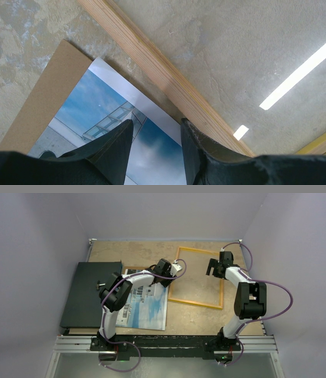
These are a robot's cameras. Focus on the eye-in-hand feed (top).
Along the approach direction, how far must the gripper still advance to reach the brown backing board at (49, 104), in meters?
0.020 meters
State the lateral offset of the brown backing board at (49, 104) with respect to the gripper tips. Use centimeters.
left: 10.6 centimeters
